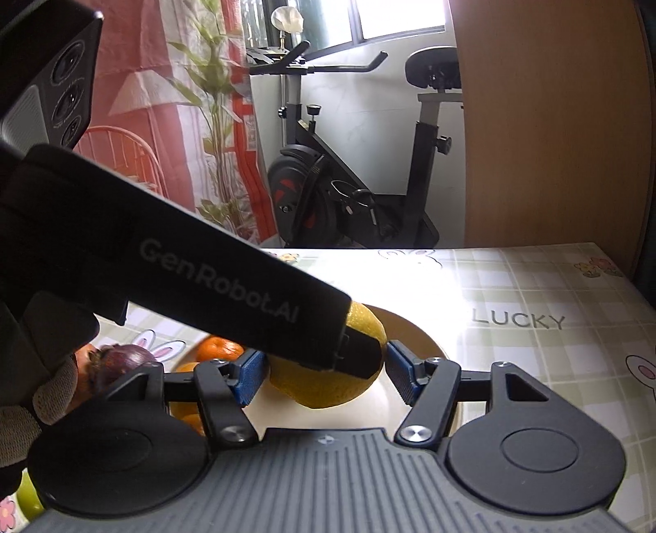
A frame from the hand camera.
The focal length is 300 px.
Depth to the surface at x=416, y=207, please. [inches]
roughly 35.7 in
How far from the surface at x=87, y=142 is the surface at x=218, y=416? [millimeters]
roughly 831 mm
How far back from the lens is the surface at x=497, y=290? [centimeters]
roughly 27.3 cm
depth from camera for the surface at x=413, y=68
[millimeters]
roughly 600 mm
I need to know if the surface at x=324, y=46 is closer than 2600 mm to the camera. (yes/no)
yes
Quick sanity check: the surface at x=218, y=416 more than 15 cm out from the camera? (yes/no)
no
